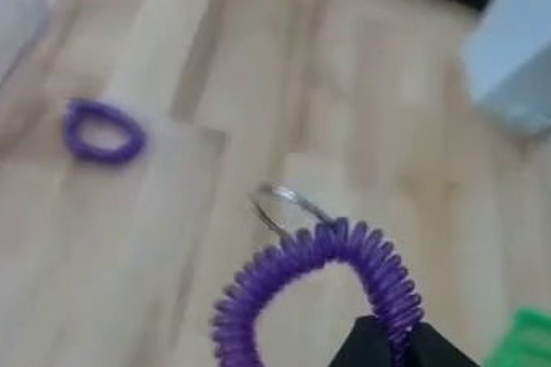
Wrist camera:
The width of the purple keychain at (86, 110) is 2.1 in.
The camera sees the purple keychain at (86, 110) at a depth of 14.2 in.
